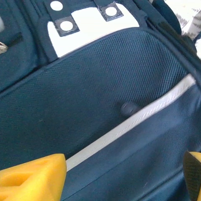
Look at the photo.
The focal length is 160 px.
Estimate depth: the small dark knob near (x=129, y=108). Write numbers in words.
sixteen centimetres
